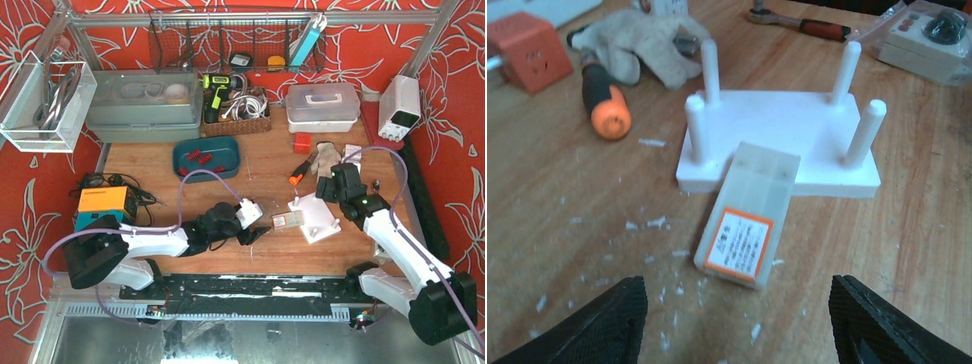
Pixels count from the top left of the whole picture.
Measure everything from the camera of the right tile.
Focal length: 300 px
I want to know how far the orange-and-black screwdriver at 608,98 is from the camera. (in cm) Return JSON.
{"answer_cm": 25.9}

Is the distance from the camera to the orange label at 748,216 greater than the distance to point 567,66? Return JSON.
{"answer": false}

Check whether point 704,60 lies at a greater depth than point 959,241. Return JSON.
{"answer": true}

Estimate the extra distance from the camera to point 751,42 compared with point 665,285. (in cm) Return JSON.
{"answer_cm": 20.3}

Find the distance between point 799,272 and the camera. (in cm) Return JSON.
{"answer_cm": 19.8}

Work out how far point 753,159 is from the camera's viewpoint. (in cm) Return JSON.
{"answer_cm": 21.6}

